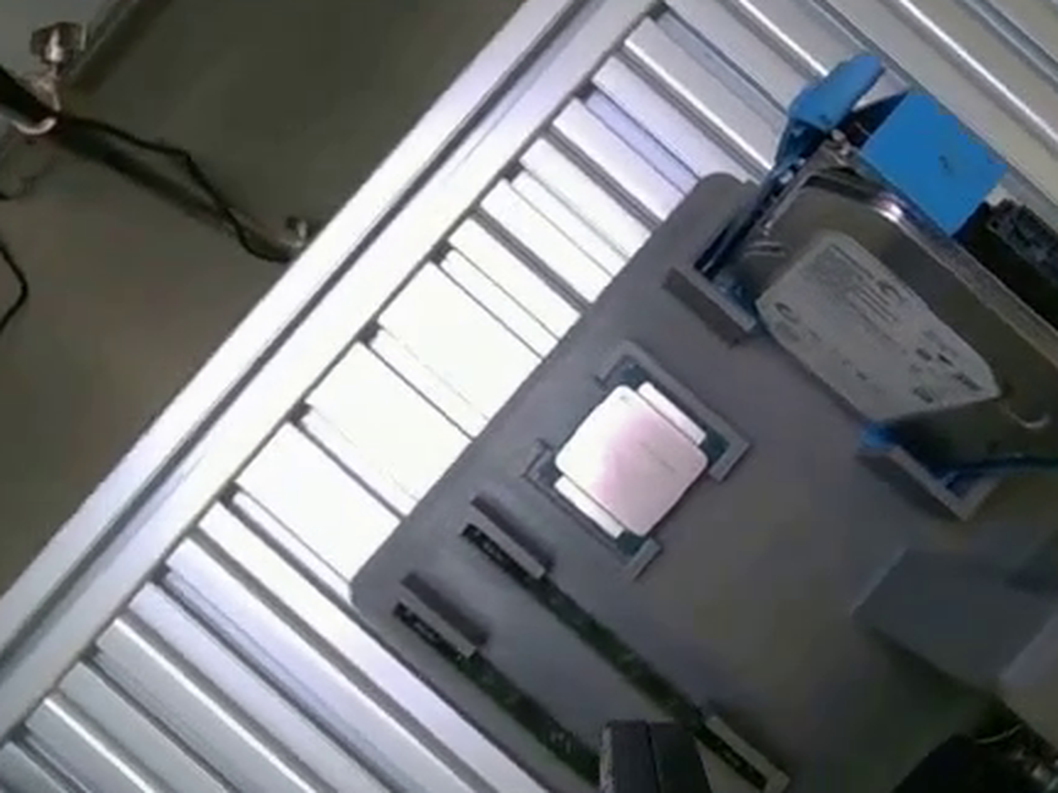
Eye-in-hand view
1. If the camera panned left, would the hard drive's distance from the centre of the view grow?
a. no
b. yes
b.
2. In which direction, rightward or leftward from the camera, would a sideways sweep of the hard drive bring it into contact with the square processor chip at pixel (630, 456)?
a. leftward
b. rightward
a.
